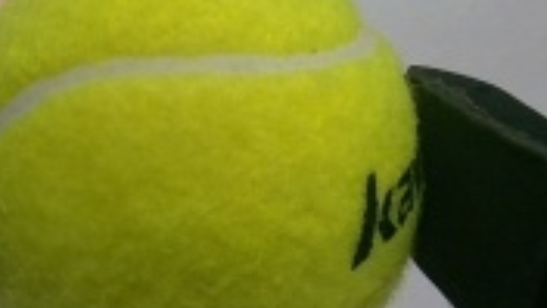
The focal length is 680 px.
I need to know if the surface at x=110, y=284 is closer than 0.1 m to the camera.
yes

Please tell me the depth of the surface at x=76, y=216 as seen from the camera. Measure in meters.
about 0.062 m

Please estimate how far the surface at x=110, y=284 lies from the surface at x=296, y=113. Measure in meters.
about 0.024 m

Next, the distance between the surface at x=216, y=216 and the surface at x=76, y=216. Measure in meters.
about 0.013 m

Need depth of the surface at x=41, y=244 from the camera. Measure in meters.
about 0.064 m

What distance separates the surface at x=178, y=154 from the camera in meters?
about 0.061 m

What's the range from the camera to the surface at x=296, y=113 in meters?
about 0.065 m

